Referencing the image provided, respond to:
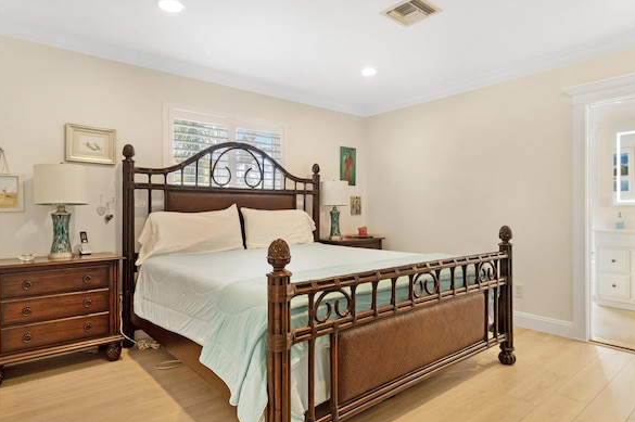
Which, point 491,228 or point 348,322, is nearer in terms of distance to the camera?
point 348,322

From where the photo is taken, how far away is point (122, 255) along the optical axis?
3.29 metres

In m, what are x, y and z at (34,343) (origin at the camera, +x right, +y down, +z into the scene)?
(-1.88, 0.88, 2.63)

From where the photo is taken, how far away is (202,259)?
9.57ft

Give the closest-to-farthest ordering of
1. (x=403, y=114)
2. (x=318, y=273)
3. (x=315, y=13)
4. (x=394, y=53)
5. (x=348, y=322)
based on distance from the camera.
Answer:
(x=348, y=322) < (x=318, y=273) < (x=315, y=13) < (x=394, y=53) < (x=403, y=114)

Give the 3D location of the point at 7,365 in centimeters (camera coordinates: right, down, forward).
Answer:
(-215, 107, 275)

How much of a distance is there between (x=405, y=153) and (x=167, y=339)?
3.34m

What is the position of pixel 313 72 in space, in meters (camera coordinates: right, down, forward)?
(-0.04, -1.37, 3.87)

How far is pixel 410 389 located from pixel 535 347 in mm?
1371

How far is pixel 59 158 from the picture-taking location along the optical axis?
3098 mm

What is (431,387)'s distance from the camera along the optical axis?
2416 millimetres

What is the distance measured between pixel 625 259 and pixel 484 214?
71.4 inches

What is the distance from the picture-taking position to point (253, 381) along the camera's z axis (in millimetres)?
1613

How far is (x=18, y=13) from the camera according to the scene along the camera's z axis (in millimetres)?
2762

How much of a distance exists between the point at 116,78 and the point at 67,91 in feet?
1.29

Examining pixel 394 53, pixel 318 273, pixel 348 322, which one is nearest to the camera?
pixel 348 322

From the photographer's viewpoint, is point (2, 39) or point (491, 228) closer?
point (2, 39)

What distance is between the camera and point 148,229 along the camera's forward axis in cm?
319

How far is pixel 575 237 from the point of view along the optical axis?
10.8ft

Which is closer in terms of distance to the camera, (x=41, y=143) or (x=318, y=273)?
(x=318, y=273)

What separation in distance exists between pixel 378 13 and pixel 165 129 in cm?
212

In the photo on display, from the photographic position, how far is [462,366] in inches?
108

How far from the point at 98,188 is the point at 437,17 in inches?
117
